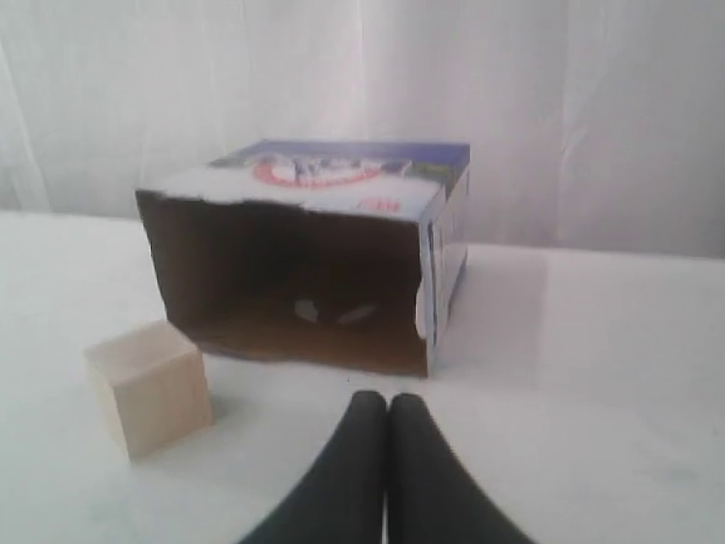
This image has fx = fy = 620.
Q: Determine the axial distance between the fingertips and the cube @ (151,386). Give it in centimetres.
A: 26.2cm
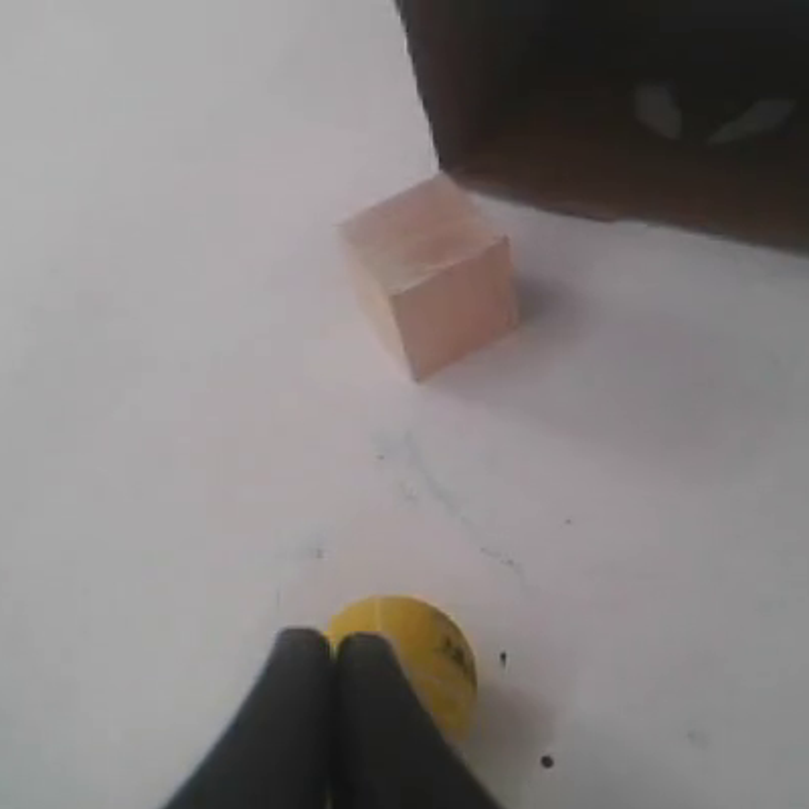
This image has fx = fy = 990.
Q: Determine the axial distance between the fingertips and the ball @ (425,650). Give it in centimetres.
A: 18.9cm
